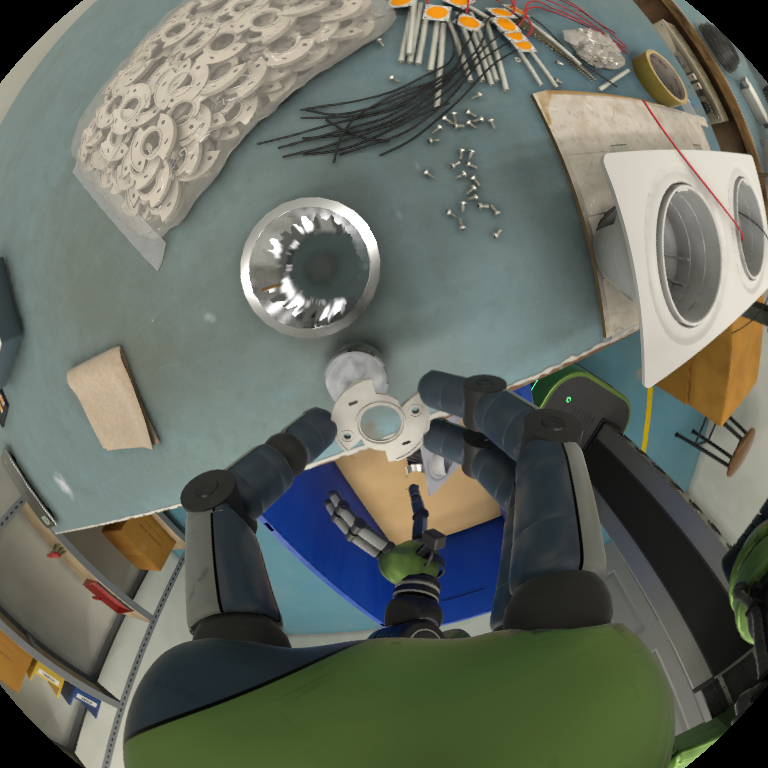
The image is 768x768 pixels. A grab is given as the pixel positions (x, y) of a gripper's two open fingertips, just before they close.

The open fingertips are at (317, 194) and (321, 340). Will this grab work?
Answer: Yes

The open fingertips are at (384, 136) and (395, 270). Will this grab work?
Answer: No

